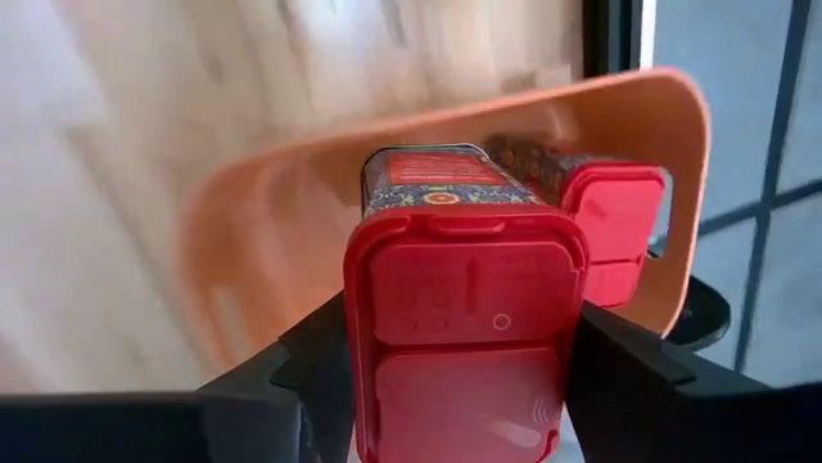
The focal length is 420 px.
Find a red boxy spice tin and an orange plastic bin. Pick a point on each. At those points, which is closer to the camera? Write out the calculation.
Red boxy spice tin: pixel (466, 255), depth ≈ 7.4 cm
Orange plastic bin: pixel (272, 211), depth ≈ 21.2 cm
Depths: 7.4 < 21.2
Closer to the camera: red boxy spice tin
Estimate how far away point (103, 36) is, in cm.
16.5
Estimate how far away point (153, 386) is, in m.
0.23
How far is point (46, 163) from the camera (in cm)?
17.7
